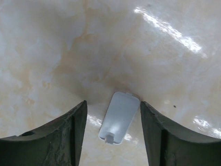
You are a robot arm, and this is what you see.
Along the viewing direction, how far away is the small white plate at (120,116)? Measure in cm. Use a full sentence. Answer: From the lens, the small white plate at (120,116) is about 15.4 centimetres away.
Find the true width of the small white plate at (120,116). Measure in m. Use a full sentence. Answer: The real-world width of the small white plate at (120,116) is close to 0.028 metres.
